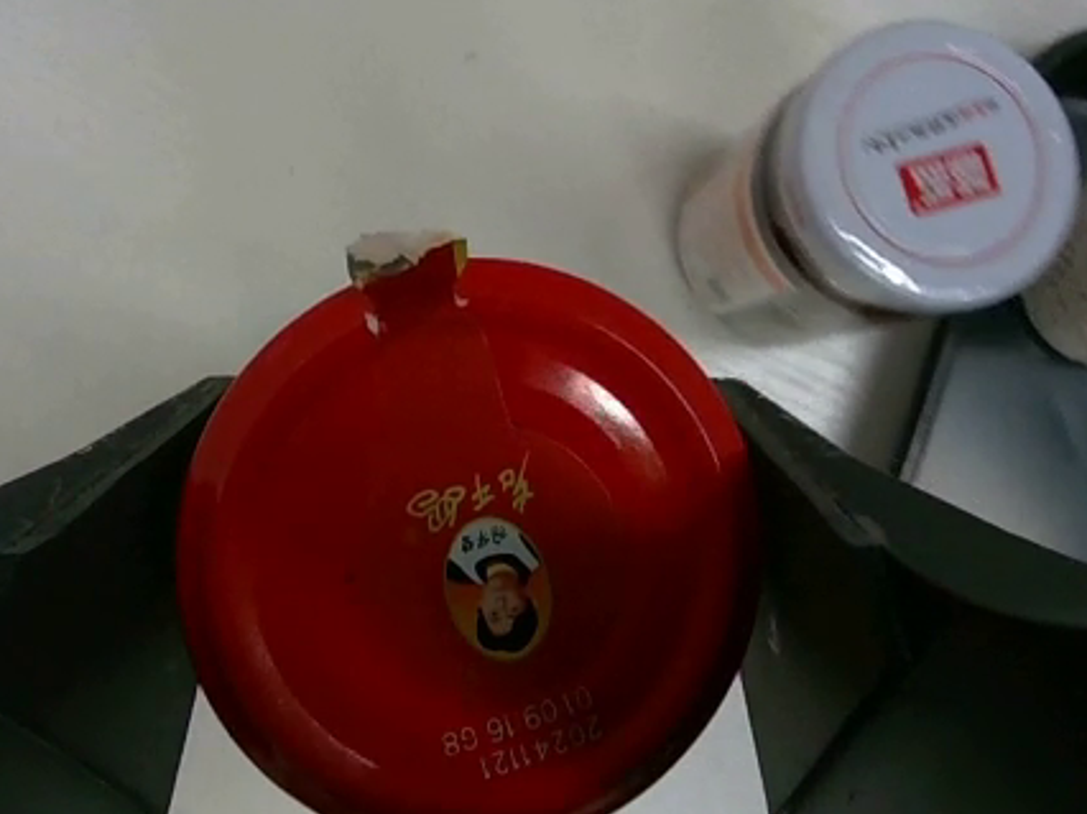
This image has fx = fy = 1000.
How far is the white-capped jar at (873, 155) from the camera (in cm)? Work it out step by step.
Real span: about 5.7 cm
Endpoints: (863, 36), (887, 311)
Apparent span = sqrt((887 - 863)^2 + (311 - 36)^2) = 276 px
Depth = focal length * real span / apparent span = 1000 * 5.7 / 276 = 20.7 cm
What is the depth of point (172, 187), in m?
0.28
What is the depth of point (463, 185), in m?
0.29
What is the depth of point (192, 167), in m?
0.28
